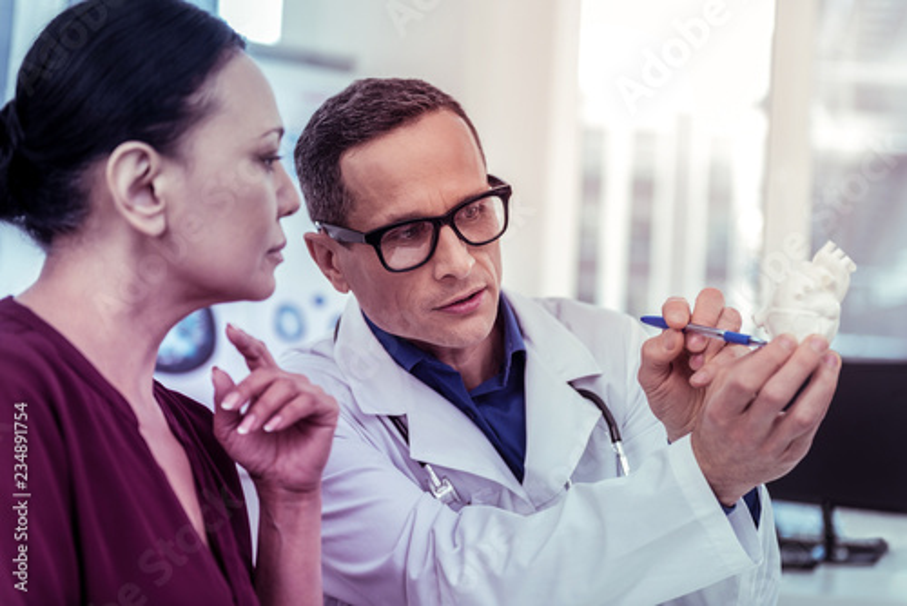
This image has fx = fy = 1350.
* **depth of the blue pen:** 1.107 m.
* **the black eyeglasses max extent:** 0.162 m.
